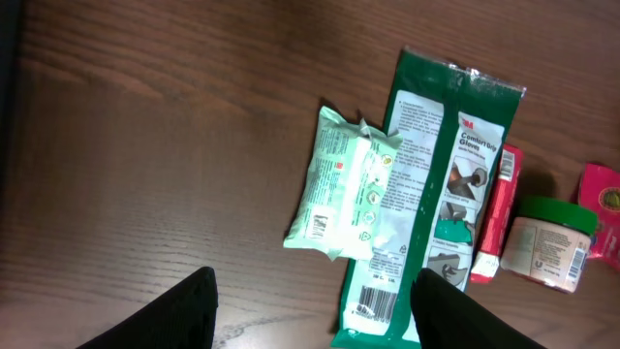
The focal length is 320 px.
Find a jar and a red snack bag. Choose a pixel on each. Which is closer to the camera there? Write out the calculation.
Jar: at (554, 226), depth ≈ 30.2 cm
Red snack bag: at (599, 190), depth ≈ 38.6 cm
Compare the depths: 30.2 < 38.6
Answer: jar
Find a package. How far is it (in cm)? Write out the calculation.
Location: (352, 164)
Opposite edges: (326, 254), (363, 121)
Size in pixels = √((363 − 326)² + (254 − 121)²) = 138 px
Actual size ≈ 12.6 cm
Distance from the camera = focal length × actual size / size in pixels = 320 × 12.6 / 138 = 29.2 cm
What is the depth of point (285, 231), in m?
0.298
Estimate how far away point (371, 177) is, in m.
0.287
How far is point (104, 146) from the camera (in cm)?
26.0
